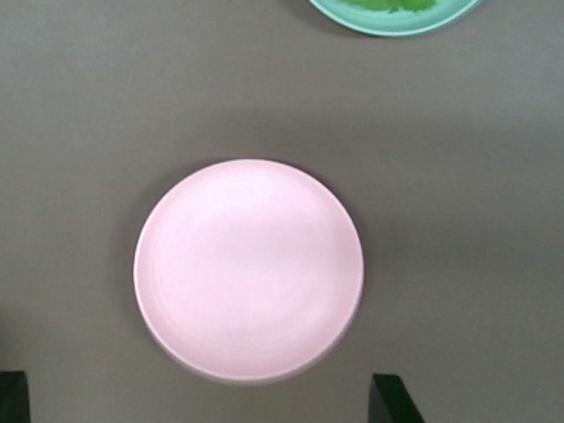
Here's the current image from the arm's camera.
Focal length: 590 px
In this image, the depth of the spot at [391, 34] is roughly 19 inches.
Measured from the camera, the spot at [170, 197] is 20 inches away.
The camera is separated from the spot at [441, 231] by 22 inches.
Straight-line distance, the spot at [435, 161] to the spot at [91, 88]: 12 inches.
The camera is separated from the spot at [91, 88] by 19 inches.
